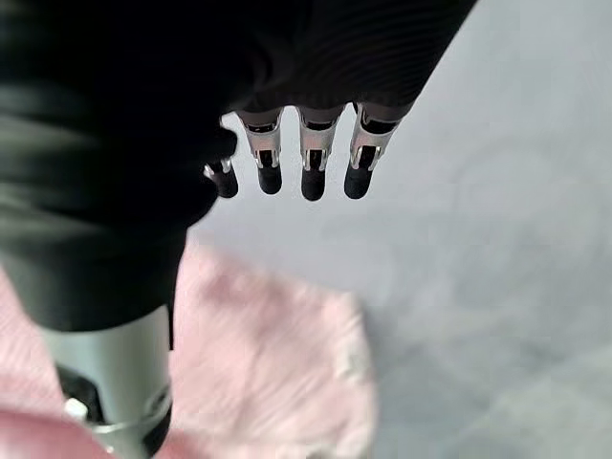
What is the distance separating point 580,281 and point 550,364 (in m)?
0.119

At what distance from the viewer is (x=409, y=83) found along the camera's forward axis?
3.58 inches

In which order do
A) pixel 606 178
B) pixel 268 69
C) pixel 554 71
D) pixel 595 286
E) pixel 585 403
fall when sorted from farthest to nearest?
pixel 585 403 → pixel 595 286 → pixel 606 178 → pixel 554 71 → pixel 268 69

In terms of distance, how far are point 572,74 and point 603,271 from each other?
0.232 metres

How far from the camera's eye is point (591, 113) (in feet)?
0.954

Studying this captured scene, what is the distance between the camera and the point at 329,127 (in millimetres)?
143

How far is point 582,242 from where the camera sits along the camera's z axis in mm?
337

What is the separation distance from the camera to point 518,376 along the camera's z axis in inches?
15.36

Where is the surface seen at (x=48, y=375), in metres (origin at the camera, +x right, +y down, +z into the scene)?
(-0.196, 0.106, 0.242)

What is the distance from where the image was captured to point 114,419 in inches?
3.23

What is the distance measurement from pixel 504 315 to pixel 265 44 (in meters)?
0.412

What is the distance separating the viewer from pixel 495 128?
28.7cm

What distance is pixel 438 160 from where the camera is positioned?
0.958 feet

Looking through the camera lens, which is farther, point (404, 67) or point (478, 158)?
point (478, 158)

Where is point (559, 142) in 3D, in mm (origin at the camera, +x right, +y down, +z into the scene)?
(267, -100, 298)

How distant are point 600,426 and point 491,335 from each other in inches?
11.49

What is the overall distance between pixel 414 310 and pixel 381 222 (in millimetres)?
115

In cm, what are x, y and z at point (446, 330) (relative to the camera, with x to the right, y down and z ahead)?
(18.3, 10.2, 35.6)

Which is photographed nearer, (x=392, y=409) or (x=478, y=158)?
(x=478, y=158)

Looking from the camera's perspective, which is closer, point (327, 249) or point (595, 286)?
point (327, 249)

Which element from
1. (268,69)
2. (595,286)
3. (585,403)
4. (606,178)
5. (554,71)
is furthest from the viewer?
(585,403)

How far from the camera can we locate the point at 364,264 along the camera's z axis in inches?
12.69

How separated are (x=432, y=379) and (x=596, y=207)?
0.872 feet
